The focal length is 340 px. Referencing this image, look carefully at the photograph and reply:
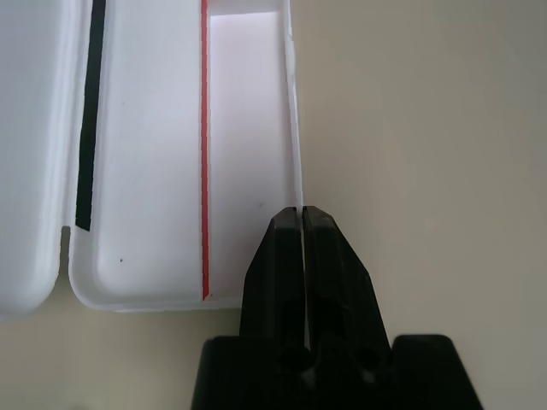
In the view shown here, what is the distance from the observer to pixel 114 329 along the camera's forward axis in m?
0.129

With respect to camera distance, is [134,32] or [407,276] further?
[134,32]

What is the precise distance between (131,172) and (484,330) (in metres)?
0.145

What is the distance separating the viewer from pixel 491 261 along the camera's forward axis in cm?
12.2

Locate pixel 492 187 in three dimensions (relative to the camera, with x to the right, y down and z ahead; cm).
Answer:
(8.4, -0.8, 12.8)

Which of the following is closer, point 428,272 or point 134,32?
point 428,272

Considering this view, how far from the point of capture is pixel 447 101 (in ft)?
0.447

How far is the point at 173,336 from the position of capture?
0.407 ft

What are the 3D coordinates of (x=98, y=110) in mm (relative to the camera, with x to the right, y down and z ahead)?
(-75, -42, 144)

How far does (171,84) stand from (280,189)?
0.220 feet

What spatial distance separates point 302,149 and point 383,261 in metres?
0.053

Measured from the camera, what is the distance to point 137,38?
0.493 feet

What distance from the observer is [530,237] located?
0.404 feet

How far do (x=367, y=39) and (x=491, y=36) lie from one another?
5.3 cm

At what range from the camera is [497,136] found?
133mm

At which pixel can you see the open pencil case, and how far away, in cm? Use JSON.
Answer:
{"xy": [162, 170], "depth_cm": 13.7}

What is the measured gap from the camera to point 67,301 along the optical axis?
131 millimetres
